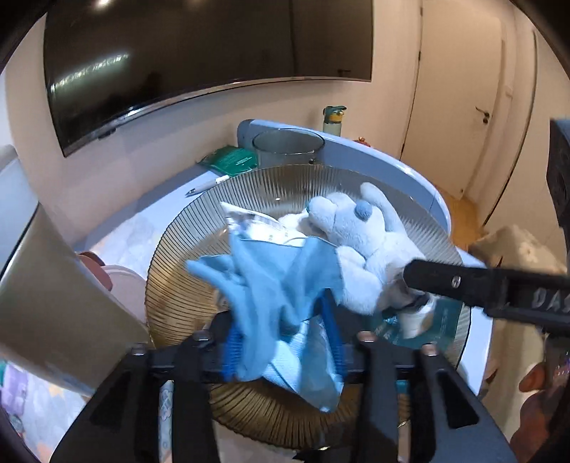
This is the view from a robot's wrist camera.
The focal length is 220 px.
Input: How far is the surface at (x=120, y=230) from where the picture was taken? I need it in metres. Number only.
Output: 0.269
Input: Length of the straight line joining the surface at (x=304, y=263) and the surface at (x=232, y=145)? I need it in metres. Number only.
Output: 0.448
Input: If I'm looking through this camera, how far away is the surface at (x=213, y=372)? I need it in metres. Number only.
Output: 0.063
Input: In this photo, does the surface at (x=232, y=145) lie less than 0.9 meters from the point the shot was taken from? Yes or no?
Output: yes
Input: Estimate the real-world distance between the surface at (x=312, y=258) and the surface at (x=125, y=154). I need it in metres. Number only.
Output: 0.366
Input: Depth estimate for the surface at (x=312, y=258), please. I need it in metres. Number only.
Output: 0.116
